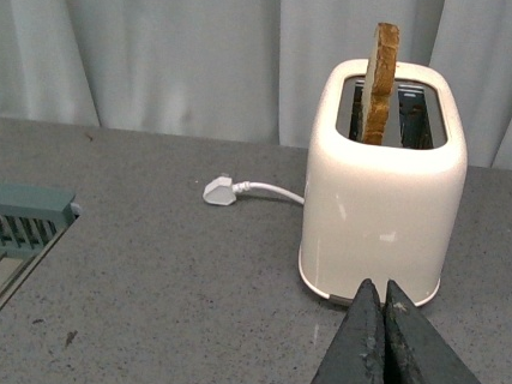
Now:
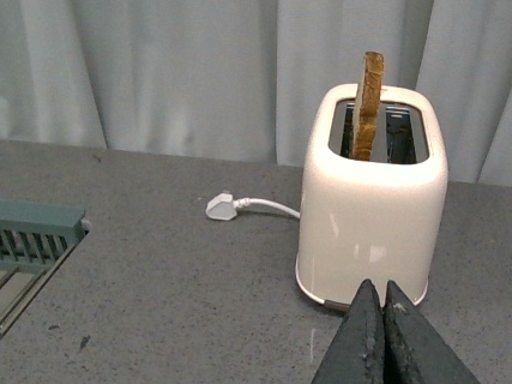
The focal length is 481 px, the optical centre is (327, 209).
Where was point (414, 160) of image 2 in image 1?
[429, 144]
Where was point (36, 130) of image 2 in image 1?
[25, 106]
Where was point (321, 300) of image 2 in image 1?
[326, 294]
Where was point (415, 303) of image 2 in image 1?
[424, 299]
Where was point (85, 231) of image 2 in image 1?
[75, 215]
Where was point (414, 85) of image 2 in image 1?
[427, 66]
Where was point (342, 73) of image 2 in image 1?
[349, 54]
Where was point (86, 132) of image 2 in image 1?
[78, 109]
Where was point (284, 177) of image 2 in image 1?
[287, 158]
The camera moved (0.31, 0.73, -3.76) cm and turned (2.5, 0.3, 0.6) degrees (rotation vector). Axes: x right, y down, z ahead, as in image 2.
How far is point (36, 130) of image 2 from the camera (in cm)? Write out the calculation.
Match in image 1: (25, 106)
Lens distortion: small
With the camera's turn undone = (25, 106) rotated by (-2.5, -0.3, -0.6) degrees = (23, 131)
Parallax in x = 23 − 36 = -13 px
Pixels from centre = 23 − 327 = -304 px
Depth = (focal length × move right − pixels from centre × move ahead) / parallax = (481 × 0.31 − (-304) × (-3.76)) / (-13) = (149.11 − 1143.04) / (-13) = -993.93 / (-13) = 76.5 cm
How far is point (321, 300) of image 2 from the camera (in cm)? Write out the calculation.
Match in image 1: (326, 294)
Lens distortion: small
With the camera's turn undone = (326, 294) rotated by (-2.5, -0.3, -0.6) degrees = (324, 316)
Parallax in y = 316 − 300 = 16 px
Pixels from centre = 316 − 209 = 107 px
Depth = (focal length × move down − pixels from centre × move ahead) / parallax = (481 × 0.73 − 107 × (-3.76)) / 16 = (351.13 − (-402.32)) / 16 = 753.45 / 16 = 47.1 cm
